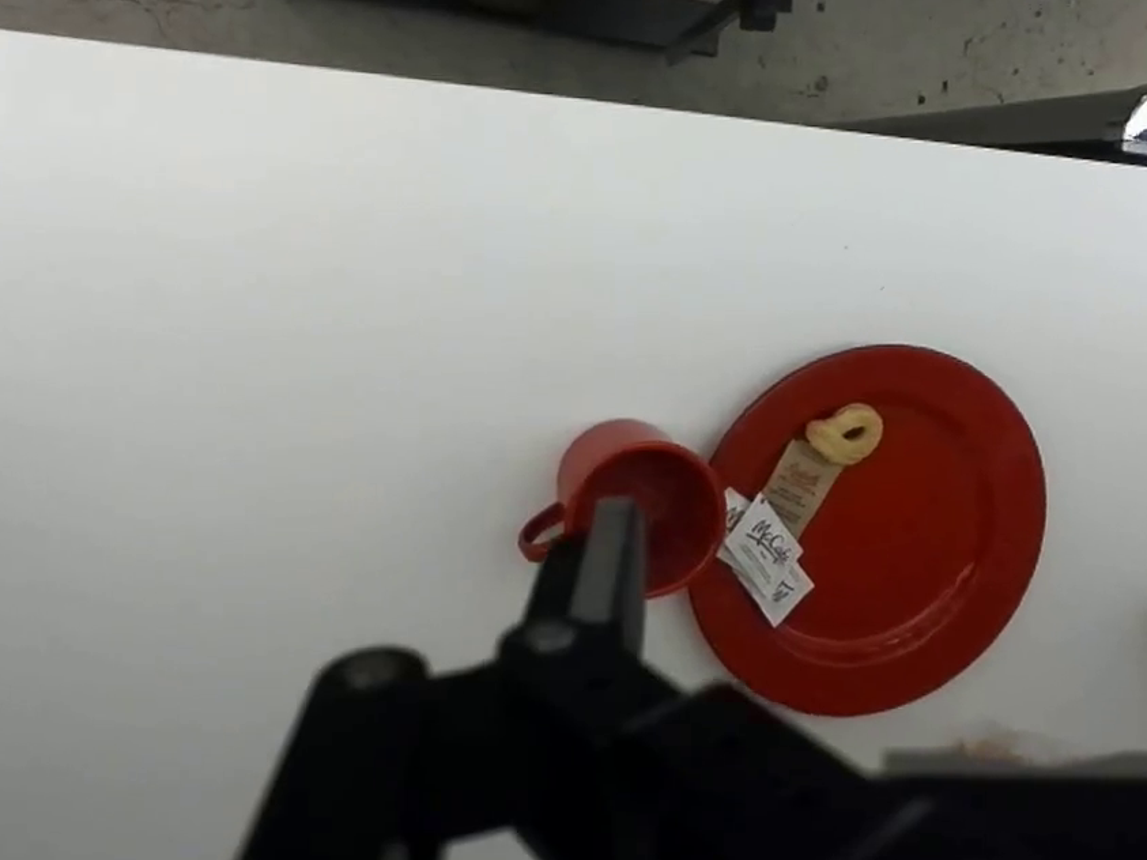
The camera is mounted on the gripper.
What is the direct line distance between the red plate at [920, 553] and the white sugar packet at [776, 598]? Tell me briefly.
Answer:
Roughly 4.6 in in a straight line.
